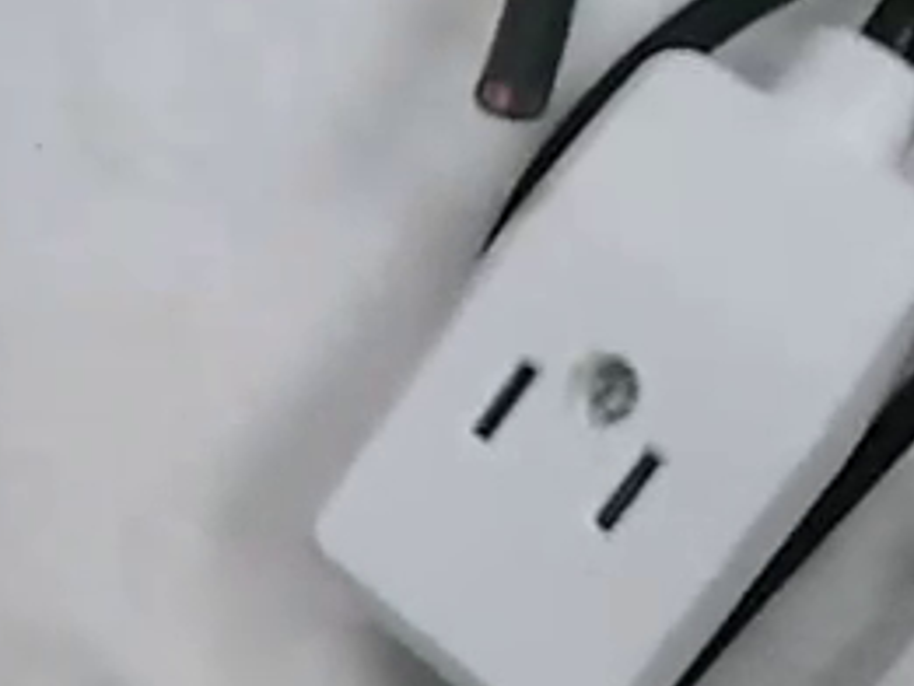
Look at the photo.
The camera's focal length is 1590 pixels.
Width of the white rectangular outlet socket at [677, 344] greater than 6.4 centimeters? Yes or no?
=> no
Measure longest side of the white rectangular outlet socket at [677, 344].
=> ~4.8 centimeters
